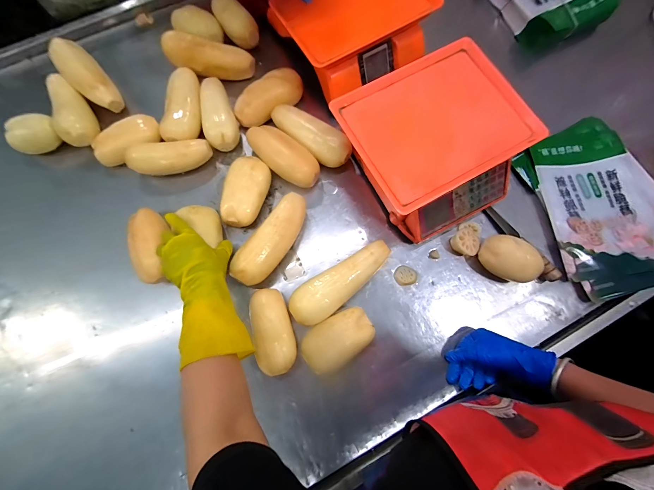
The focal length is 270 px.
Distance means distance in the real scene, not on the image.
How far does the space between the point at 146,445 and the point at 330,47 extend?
75.8 cm

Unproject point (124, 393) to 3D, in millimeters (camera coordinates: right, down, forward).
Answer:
(-346, 255, 469)

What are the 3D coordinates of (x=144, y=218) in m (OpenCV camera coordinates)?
(-0.329, -0.047, 0.494)

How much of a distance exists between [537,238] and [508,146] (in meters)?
0.206

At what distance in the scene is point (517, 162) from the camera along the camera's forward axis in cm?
55.8

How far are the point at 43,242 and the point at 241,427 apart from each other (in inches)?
20.68

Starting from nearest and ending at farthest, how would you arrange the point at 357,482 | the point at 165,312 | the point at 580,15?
the point at 357,482 → the point at 165,312 → the point at 580,15

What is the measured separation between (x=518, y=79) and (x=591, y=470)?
795mm

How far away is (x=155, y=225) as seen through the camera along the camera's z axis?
50.0 cm

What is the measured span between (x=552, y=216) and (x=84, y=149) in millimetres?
963

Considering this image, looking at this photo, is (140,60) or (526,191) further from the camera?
(140,60)

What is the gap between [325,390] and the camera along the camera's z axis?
1.595 ft

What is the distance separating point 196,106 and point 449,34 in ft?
2.157

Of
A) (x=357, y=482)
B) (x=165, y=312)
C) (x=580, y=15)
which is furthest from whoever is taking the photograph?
(x=580, y=15)

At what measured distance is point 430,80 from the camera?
482 mm

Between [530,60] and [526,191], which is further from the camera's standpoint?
[530,60]

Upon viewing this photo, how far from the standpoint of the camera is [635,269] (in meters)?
0.500

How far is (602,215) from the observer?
0.526 m

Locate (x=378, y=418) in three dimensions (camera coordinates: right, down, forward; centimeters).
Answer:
(8.8, 29.8, 47.0)

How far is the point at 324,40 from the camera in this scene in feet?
1.618

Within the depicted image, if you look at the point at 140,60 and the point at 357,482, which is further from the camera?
the point at 140,60

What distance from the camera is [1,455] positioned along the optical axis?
442 mm

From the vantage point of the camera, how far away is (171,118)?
1.760 ft
